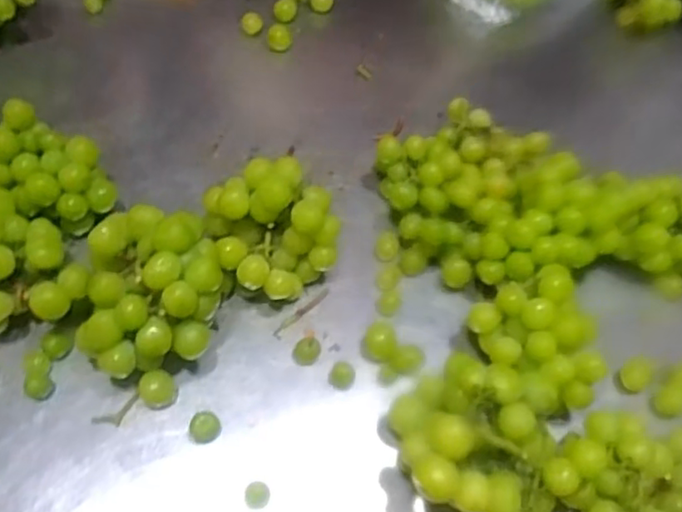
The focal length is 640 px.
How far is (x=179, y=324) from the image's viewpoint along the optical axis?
493 mm

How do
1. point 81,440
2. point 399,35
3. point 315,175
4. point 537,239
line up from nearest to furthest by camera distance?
point 81,440 < point 537,239 < point 315,175 < point 399,35

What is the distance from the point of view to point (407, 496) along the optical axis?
50.1cm

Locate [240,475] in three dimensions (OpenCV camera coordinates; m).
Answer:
(-0.080, 0.174, 0.506)

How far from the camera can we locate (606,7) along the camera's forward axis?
35.78 inches

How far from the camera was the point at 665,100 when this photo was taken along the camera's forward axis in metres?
0.88

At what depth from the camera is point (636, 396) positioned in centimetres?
55.9

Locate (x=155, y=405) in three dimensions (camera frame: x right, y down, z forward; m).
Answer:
(-0.151, 0.122, 0.518)

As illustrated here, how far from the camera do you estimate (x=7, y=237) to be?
50.2cm

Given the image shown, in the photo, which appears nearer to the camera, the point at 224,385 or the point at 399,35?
the point at 224,385

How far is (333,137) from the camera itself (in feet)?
2.30

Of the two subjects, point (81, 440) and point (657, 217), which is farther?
point (657, 217)

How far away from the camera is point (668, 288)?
606 millimetres

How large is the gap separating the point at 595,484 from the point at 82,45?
744 millimetres

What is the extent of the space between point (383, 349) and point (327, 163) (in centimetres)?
22.3

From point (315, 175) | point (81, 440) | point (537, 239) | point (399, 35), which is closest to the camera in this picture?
point (81, 440)

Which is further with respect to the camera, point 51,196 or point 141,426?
point 51,196

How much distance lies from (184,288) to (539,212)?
12.40 inches

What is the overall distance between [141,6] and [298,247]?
446 mm

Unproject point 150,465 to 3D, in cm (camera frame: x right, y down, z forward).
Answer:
(-14.7, 16.3, 49.2)

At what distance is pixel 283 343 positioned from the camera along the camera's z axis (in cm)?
55.2

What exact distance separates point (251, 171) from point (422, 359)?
21.9cm

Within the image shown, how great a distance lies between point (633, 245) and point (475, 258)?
0.16 metres
